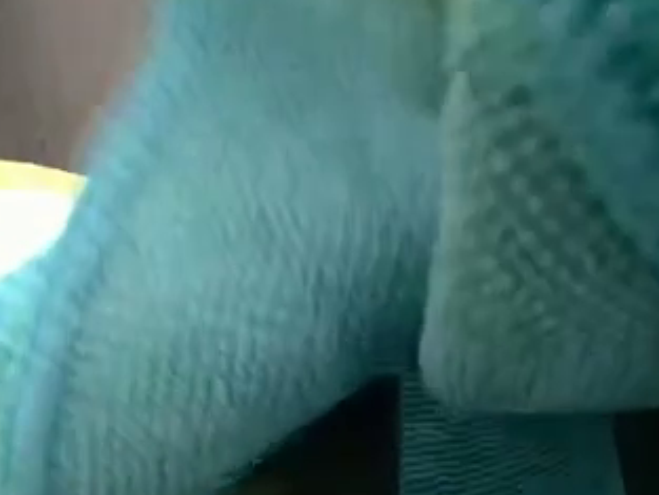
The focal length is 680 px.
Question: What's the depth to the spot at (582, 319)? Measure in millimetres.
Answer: Approx. 70 mm

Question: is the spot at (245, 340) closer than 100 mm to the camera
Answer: Yes

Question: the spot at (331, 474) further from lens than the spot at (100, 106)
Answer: No

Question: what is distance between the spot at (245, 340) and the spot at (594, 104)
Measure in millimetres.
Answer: Approx. 44 mm

